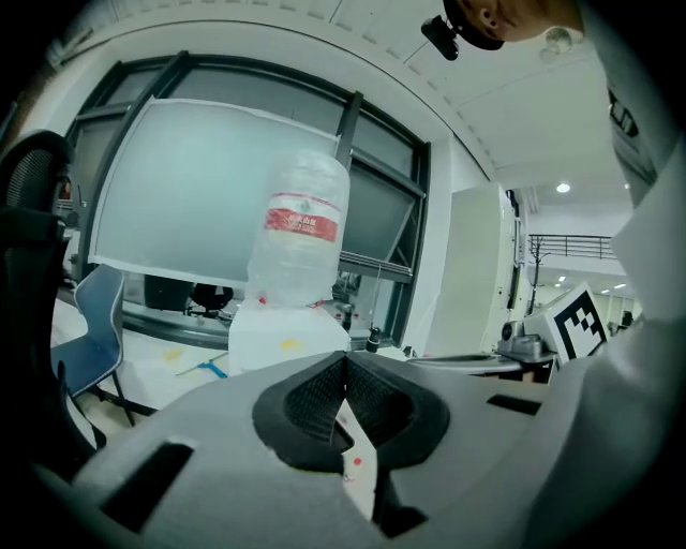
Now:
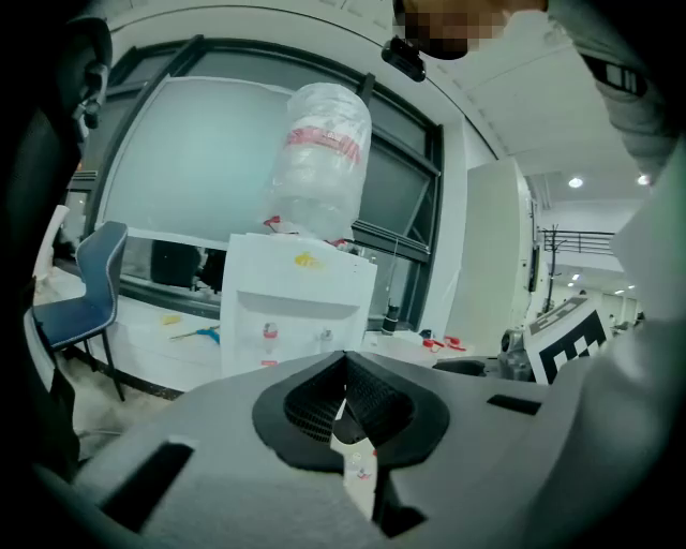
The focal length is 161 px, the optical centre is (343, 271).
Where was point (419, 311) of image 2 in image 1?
[401, 329]
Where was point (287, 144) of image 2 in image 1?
[267, 228]
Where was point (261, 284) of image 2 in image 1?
[258, 362]
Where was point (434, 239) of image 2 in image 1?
[417, 261]
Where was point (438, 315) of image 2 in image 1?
[419, 335]
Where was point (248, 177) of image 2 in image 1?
[235, 212]
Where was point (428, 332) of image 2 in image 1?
[409, 349]
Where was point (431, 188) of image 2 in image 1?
[415, 210]
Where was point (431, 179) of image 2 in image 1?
[416, 201]
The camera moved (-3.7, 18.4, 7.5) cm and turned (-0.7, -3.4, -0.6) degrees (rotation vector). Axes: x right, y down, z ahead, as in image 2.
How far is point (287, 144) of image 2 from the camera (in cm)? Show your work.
Match in image 1: (267, 228)
Lens distortion: too large to triangulate
Estimated depth: about 30.9 cm
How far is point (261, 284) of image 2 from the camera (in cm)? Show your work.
Match in image 1: (258, 362)
Lens distortion: too large to triangulate
Estimated depth: about 26.4 cm
